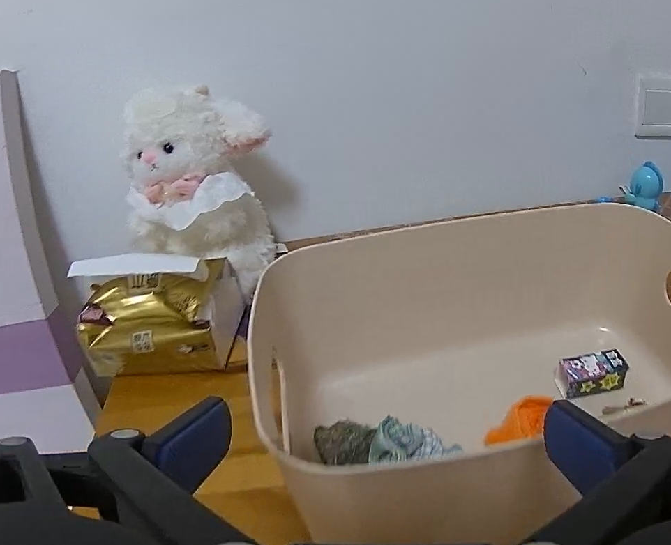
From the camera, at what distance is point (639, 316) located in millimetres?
373

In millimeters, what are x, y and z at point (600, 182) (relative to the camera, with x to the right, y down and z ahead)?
(368, -128, 656)

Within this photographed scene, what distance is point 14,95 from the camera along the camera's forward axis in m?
0.517

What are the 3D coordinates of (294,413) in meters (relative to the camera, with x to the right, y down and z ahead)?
(-0.028, 0.092, 0.334)

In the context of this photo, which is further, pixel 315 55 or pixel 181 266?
pixel 315 55

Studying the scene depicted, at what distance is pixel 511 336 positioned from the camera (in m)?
0.410

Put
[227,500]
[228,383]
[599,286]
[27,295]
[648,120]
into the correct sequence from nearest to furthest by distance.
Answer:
[227,500] → [599,286] → [228,383] → [27,295] → [648,120]

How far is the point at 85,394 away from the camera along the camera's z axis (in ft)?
2.015

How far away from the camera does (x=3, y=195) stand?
0.510 meters

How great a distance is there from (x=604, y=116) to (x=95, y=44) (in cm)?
64.6

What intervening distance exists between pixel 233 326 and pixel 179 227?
10.6 cm

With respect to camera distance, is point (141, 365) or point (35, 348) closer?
point (141, 365)

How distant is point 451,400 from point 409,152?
34.4 cm

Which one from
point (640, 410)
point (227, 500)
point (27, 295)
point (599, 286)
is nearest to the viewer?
point (640, 410)

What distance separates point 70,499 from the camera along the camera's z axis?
0.299 feet

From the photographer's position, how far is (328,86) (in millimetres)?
571

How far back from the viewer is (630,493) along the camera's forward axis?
0.069m

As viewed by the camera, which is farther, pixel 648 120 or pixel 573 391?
pixel 648 120

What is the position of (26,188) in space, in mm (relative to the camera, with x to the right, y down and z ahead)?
(-374, -101, 544)

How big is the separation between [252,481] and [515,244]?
0.257 m

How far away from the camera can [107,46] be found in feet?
1.703

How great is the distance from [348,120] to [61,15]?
1.223 feet

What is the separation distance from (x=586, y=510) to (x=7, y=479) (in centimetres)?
10.4
